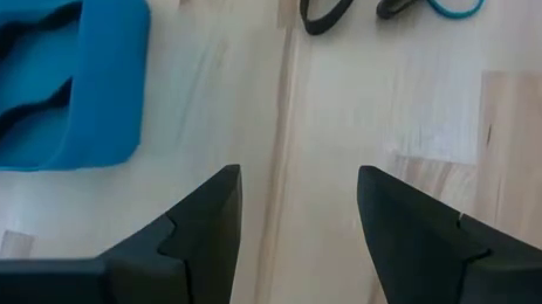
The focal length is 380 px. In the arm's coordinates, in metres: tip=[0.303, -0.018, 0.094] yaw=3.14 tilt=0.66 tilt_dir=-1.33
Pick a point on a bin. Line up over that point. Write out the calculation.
Bin: pixel (6, 54)
Where the gripper would land: (319, 201)
Gap right in the image ≈ -0.206 m
Gap up in the image ≈ 0.101 m
Image right, in the arm's axes = (cos(yaw), sin(yaw)) = (cos(3.14), sin(3.14)) = (-1.000, 0.002)
Image up, in the arm's axes = (-sin(yaw), cos(yaw)) = (-0.002, -1.000)
Move = gap right · image right + gap up · image up = -0.206 · (-1.000, 0.002) + 0.101 · (-0.002, -1.000) = (0.206, -0.101) m
Goal = tip + move = (0.303, -0.018) + (0.206, -0.101) = (0.509, -0.119) m
Length of the move = √(0.206² + (-0.101)²) = 0.229 m
Already lined up (within 0.02 m)? 0.229 ≥ 0.02, so no
